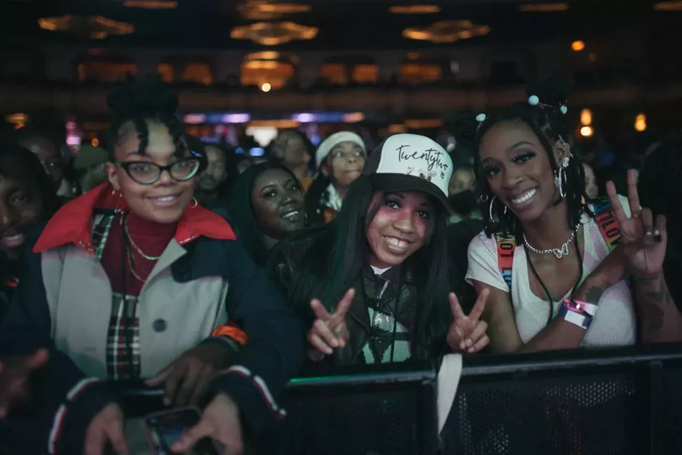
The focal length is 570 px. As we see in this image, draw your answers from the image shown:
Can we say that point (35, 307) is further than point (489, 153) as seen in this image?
No

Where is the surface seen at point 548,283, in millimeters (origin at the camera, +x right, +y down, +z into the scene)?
(763, 207, 2098)

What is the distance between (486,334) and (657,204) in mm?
1024

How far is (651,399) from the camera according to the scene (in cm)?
140

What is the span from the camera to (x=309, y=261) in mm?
2209

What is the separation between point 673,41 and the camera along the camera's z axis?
19.3 m

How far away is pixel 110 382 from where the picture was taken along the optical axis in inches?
49.1

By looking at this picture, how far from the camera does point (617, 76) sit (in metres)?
18.9

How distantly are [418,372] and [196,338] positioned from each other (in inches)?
29.0

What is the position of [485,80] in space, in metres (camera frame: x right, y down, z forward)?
(5.34, -5.46, 21.14)

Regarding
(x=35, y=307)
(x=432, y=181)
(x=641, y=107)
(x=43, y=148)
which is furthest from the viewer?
(x=641, y=107)

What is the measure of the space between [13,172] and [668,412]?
255cm

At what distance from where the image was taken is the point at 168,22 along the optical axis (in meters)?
20.3

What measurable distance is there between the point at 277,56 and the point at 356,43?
333 cm

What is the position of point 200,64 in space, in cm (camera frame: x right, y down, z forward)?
(-585, -676, 2369)

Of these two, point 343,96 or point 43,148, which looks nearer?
point 43,148

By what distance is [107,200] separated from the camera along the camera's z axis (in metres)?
1.84

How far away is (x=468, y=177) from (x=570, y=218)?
272 cm

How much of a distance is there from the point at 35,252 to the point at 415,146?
50.3 inches

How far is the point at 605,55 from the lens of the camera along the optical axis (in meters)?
22.2

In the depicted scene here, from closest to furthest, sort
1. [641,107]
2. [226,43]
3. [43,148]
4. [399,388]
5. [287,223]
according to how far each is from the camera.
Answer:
[399,388]
[287,223]
[43,148]
[641,107]
[226,43]

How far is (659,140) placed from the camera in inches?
223
